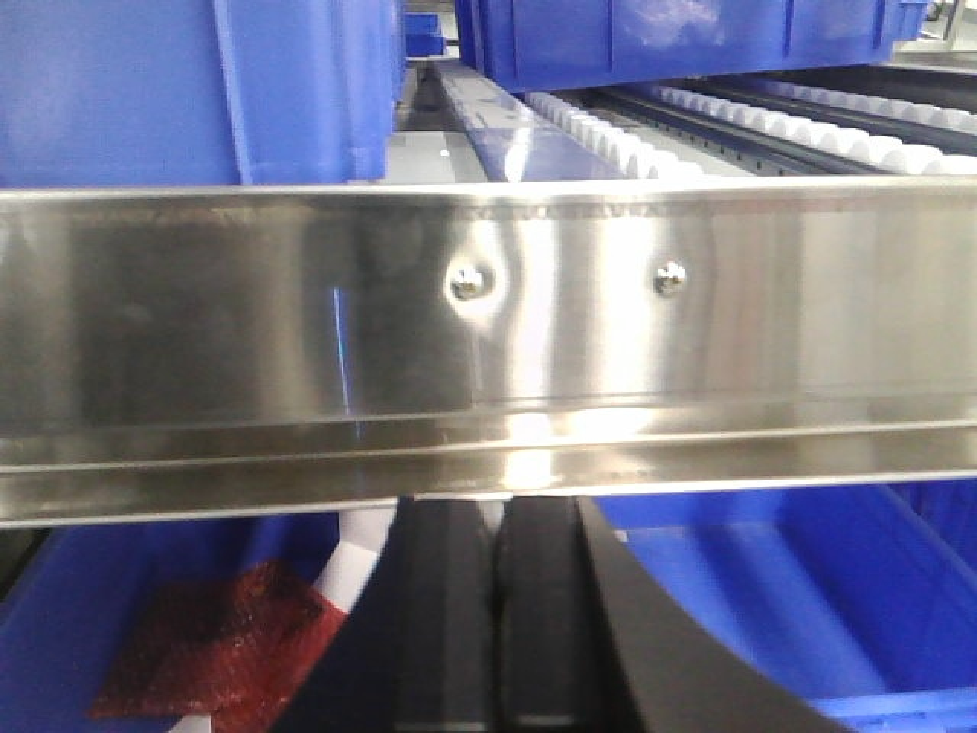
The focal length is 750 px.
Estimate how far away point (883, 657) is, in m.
0.787
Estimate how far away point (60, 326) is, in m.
0.206
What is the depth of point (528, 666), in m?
0.079
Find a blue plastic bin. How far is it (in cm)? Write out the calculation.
Location: (530, 45)
Edges: (461, 45), (892, 45)
Size in pixels = 892 - 461 = 431 px
Actual size ≈ 47.6 cm
Depth = focal length · actual size / size in pixels = 750 · 47.6 / 431 = 82.8 cm
